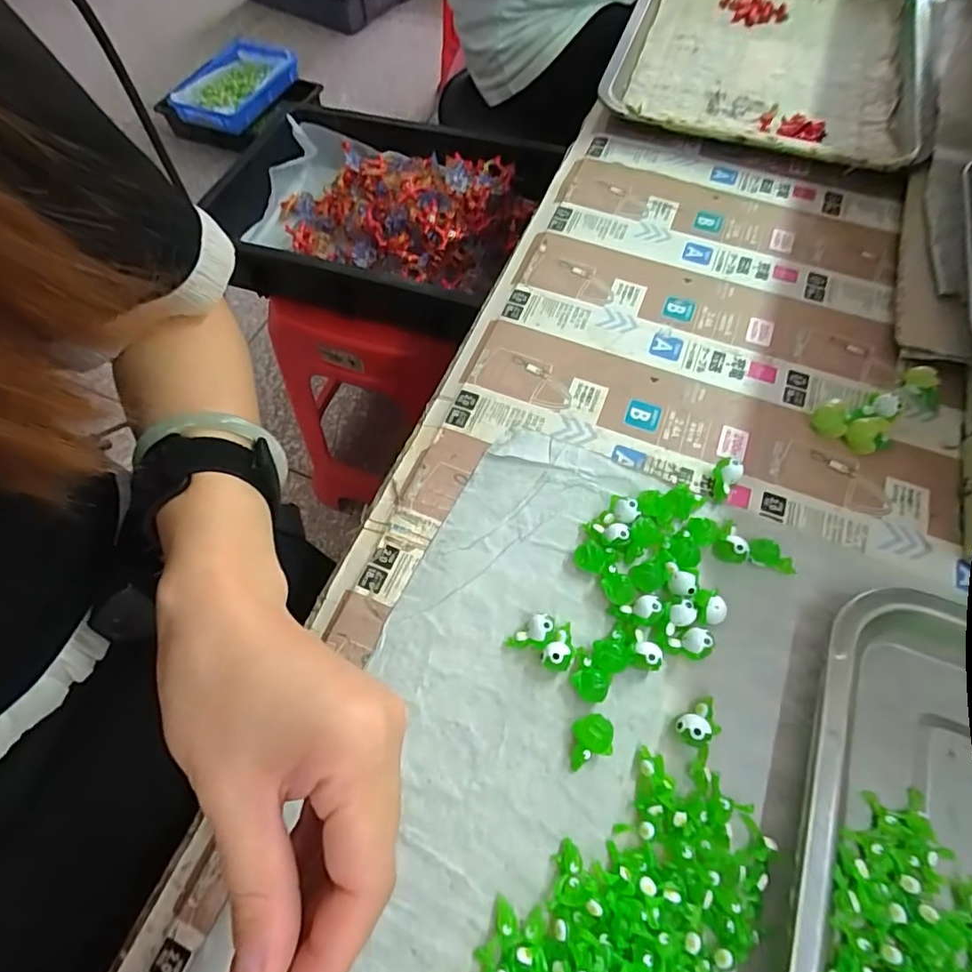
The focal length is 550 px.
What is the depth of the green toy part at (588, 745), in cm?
25.1
